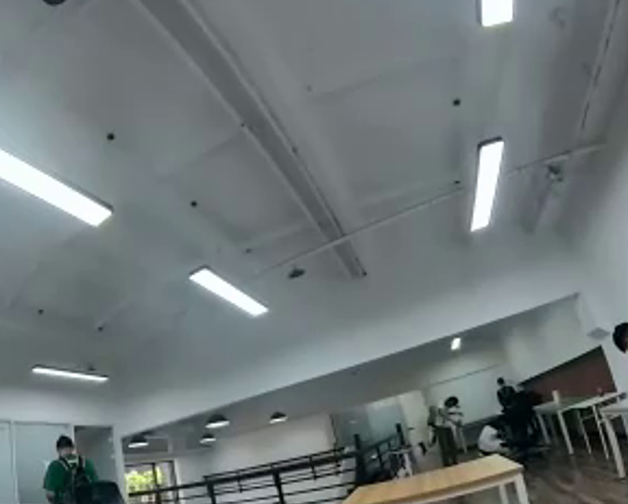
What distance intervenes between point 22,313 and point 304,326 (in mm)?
3578

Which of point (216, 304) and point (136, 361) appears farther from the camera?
point (136, 361)

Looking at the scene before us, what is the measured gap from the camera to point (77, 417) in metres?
3.846

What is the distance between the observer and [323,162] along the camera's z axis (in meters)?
2.690

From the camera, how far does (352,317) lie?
395.3 centimetres

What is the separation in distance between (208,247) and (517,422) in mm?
4343

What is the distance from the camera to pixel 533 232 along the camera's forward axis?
3.469 m

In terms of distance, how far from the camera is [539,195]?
10.172ft

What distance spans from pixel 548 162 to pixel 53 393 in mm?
6489

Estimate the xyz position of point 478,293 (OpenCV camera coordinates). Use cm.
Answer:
(185.8, 39.4, 348.7)

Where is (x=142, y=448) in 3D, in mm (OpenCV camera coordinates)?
(-2671, 2816, 4004)

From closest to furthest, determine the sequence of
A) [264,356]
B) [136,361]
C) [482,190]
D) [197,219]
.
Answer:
[482,190] < [197,219] < [264,356] < [136,361]

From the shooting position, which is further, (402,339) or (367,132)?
(402,339)

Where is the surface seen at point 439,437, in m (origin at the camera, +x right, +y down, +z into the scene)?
(1.840, 2.554, 3.971)

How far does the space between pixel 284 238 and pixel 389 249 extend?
1246 millimetres

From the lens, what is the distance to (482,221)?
2.768m

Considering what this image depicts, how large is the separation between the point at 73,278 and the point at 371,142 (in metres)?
3.192

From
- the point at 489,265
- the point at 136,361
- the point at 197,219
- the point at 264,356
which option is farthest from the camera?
the point at 136,361

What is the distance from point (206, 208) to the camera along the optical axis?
288.9 centimetres

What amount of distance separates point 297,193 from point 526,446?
410.7 cm

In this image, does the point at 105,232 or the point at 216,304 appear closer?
the point at 105,232

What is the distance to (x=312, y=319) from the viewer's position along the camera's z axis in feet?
13.577

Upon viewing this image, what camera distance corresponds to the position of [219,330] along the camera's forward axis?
4.537m
